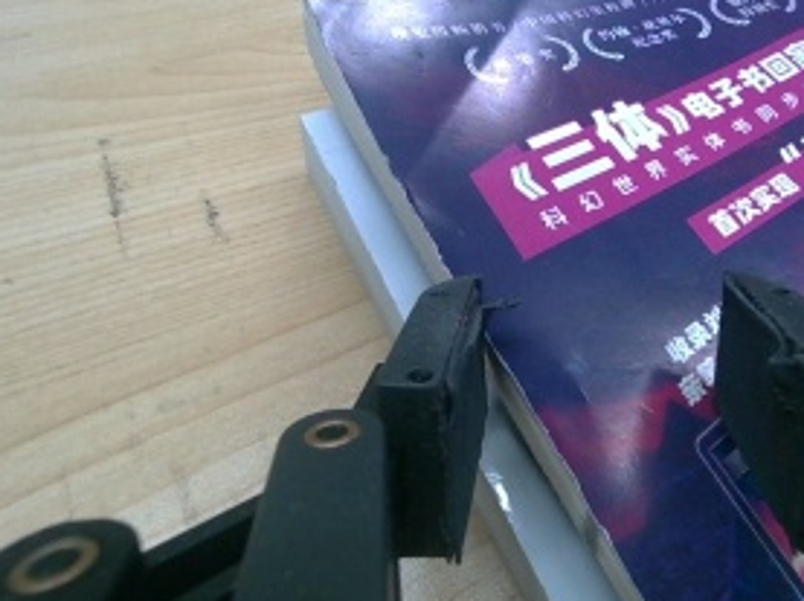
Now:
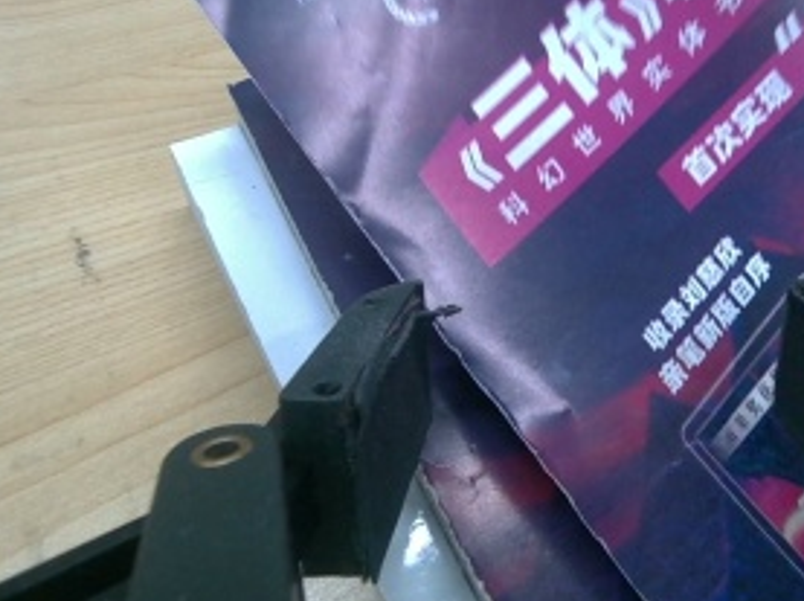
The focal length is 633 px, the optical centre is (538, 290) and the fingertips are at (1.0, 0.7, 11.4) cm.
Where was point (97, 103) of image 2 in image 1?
[220, 74]
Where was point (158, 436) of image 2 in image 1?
[288, 390]
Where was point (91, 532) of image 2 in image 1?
[231, 475]
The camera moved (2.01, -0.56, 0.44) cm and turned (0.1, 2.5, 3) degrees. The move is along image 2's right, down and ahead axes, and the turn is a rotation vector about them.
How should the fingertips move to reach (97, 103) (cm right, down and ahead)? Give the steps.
In image 1: (220, 74)
Lens distortion: small
Corrected for the turn = (220, 74) rotated by (-0.1, -2.5, -3) degrees = (174, 88)
Shift in x = 174 - 97 = 77 px
Pixels from centre = 174 - 538 = -364 px
Depth = (focal length × move right - pixels from centre × move ahead) / shift = (633 × 2.01 - (-364) × 0.44) / 77 = (1272.33 - (-160.16)) / 77 = 1432.49 / 77 = 18.6 cm
Right of the camera ≈ -13.1 cm
Down from the camera ≈ -5.6 cm
Offset = (right, down, depth) - fingertips = (-13.1, -5.6, 18.6) - (1.0, 0.7, 11.4) = (-14.1, -6.3, 7.2) cm
Between the fingers? no
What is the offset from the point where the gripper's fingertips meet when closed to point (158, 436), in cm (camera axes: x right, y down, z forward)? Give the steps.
In image 1: (288, 390)
Lens distortion: small
Corrected for the turn = (288, 390) rotated by (-0.1, -2.5, -3) degrees = (261, 407)
Shift in x = 261 - 158 = 103 px
Pixels from centre = 261 - 538 = -277 px
Depth = (focal length × move right - pixels from centre × move ahead) / shift = (633 × 2.01 - (-277) × 0.44) / 103 = (1272.33 - (-121.88)) / 103 = 1394.21 / 103 = 13.5 cm
Right of the camera = (x - centre x) × depth / focal length = (158 - 538) × 13.5 / 633 = -8.1 cm
Down from the camera = (y - centre y) × depth / focal length = (436 - 290) × 13.5 / 633 = 3.1 cm
Offset = (right, down, depth) - fingertips = (-8.1, 3.1, 13.5) - (1.0, 0.7, 11.4) = (-9.1, 2.4, 2.1) cm
Between the fingers? no
